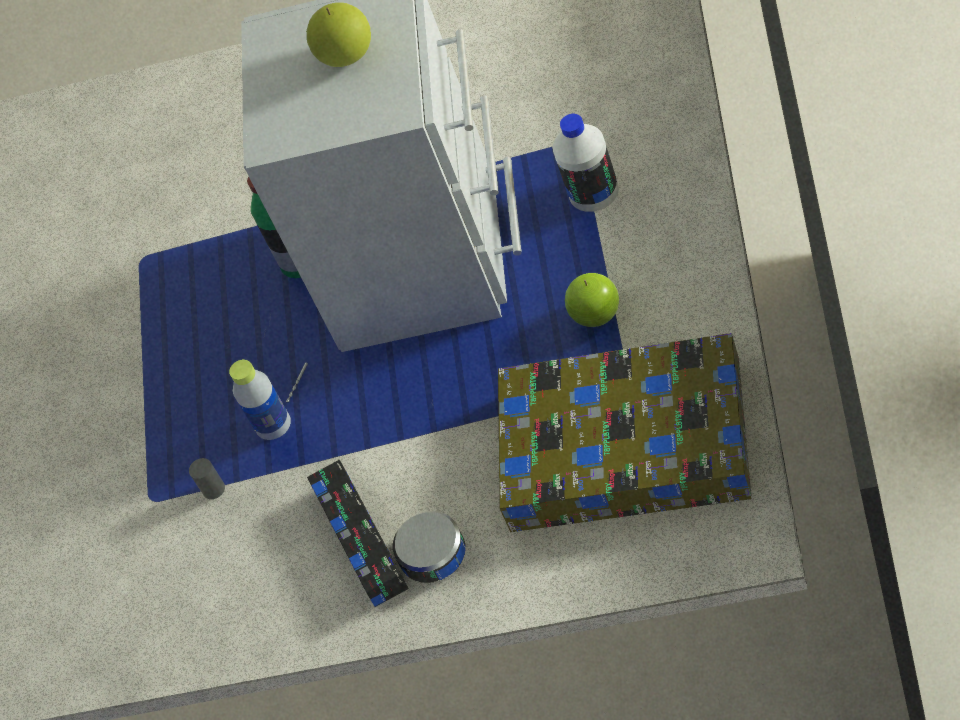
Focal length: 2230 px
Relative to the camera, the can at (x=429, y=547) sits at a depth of 2.69 m.
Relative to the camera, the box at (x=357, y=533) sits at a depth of 2.72 m.
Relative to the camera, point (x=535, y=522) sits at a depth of 2.69 m.
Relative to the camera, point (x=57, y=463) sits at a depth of 2.95 m.
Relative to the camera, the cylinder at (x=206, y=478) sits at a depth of 2.82 m.
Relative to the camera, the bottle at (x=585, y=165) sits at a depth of 2.89 m.
